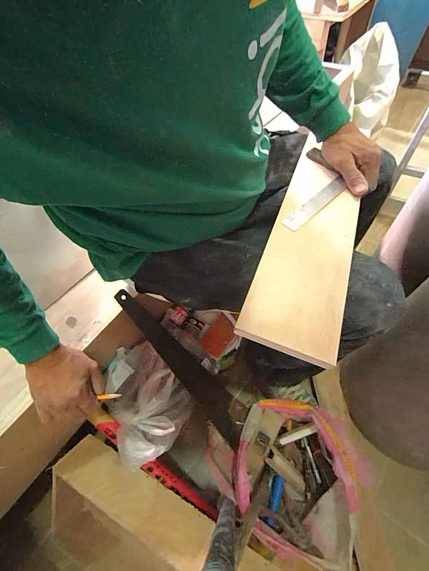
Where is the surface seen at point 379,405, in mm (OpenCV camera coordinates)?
(379, 275, 614)

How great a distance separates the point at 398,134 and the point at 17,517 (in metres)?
2.11

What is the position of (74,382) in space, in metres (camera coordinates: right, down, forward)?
(-0.226, 0.158, 0.433)

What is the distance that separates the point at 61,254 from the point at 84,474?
1.635ft

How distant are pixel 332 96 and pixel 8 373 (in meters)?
0.78

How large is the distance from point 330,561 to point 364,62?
157.1 cm

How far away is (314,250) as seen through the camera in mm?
382

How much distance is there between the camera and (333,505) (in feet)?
1.82

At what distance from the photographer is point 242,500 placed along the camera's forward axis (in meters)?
0.53

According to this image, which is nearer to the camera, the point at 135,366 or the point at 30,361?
the point at 30,361

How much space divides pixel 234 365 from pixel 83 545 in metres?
0.58

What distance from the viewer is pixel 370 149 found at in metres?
0.45

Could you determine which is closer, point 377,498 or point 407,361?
point 407,361

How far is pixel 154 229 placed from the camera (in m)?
0.37

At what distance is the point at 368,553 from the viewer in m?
0.61

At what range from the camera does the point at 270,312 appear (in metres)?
0.33

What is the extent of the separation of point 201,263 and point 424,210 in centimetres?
53.8

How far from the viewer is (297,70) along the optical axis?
445mm

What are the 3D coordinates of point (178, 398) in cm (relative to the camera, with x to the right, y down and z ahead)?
(-7.8, 24.5, 58.0)

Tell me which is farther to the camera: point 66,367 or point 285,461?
point 285,461

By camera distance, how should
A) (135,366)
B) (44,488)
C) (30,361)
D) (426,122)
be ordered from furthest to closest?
(426,122)
(44,488)
(135,366)
(30,361)

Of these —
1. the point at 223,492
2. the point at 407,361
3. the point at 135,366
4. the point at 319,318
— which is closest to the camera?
the point at 319,318

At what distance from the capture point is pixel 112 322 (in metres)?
0.53
